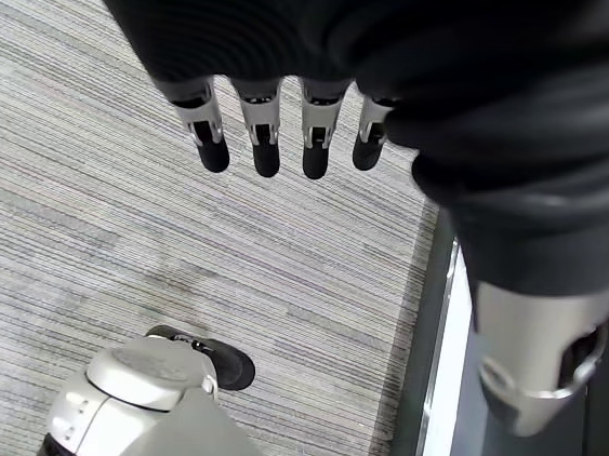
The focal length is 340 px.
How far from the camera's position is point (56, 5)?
0.658 metres

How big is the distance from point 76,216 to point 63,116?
18.3 cm

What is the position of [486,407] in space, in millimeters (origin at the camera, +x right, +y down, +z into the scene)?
(303, 300, 542)

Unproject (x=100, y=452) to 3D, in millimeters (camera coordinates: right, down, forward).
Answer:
(-123, 136, 201)

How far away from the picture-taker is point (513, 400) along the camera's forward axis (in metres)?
0.061

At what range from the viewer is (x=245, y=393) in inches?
22.72

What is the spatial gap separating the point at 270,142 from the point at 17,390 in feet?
1.852

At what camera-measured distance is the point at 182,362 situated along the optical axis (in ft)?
1.008

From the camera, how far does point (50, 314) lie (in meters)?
0.533

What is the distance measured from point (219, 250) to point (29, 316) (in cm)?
29.9

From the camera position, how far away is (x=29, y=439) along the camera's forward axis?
46.8cm

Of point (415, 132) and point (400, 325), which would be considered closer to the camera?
point (415, 132)

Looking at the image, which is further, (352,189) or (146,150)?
(352,189)

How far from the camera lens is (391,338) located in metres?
0.688

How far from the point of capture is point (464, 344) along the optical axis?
0.555m

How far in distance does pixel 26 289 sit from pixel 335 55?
65.4 cm

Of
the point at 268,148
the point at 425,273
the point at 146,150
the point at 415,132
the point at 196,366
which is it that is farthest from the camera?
the point at 425,273

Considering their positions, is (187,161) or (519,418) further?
(187,161)

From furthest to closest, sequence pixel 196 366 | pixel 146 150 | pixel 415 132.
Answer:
pixel 146 150, pixel 196 366, pixel 415 132

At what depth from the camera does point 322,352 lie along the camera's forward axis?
0.638 m

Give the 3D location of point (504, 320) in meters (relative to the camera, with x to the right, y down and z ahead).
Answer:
(0.036, 0.016, 0.058)

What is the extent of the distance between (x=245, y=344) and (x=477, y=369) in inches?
15.88

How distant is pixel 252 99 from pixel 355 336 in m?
0.594
